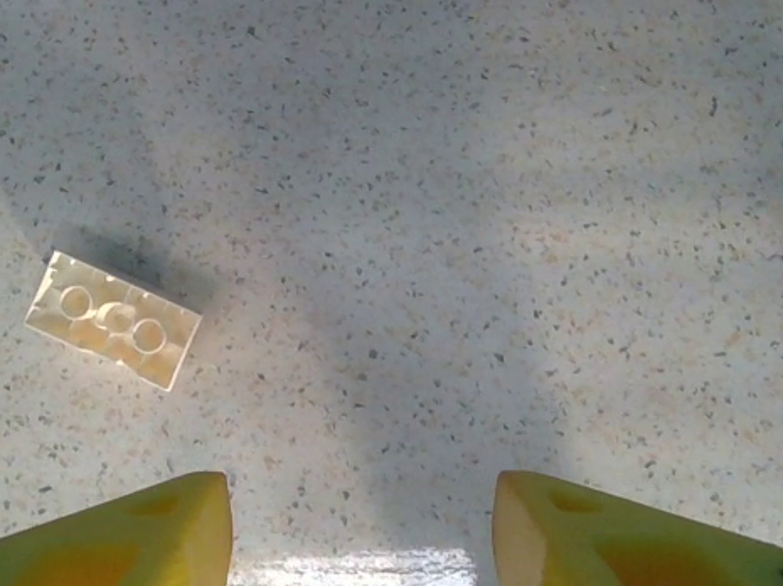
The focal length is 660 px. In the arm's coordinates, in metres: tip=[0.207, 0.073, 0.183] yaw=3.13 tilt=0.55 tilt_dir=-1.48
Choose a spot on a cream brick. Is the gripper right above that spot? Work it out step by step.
Cream brick: at (113, 319)
Spot straight below the gripper: (385, 385)
Offset right in the picture ≈ -0.103 m
Offset up in the picture ≈ 0.028 m
Picture right, in the arm's axes = (cos(yaw), sin(yaw)) = (cos(3.13), sin(3.13)) = (-1.000, 0.012)
Picture up, in the arm's axes = (-sin(yaw), cos(yaw)) = (-0.012, -1.000)
Move = offset right × picture right + offset up × picture up = -0.103 × (-1.000, 0.012) + 0.028 × (-0.012, -1.000) = (0.103, -0.029) m
New position = tip + move = (0.207, 0.073) + (0.103, -0.029) = (0.310, 0.044) m
Length of the move = √(0.103² + (-0.029)²) = 0.107 m
Lined up (within 0.02 m)? 0.107 ≥ 0.02, so no
